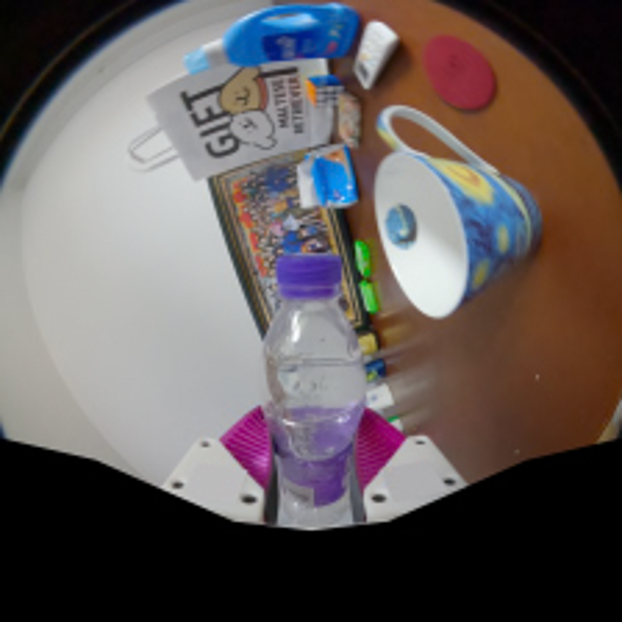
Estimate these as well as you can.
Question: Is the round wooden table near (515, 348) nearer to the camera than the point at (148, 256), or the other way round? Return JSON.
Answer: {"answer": "round wooden table near (515, 348)"}

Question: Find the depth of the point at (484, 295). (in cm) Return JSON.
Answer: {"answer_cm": 20.2}

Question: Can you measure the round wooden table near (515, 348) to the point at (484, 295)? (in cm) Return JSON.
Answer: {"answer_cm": 6.5}

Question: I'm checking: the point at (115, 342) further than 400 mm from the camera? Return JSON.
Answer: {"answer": true}

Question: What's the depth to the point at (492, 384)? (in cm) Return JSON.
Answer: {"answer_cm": 20.9}

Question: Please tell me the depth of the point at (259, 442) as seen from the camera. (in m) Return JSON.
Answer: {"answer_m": 0.094}

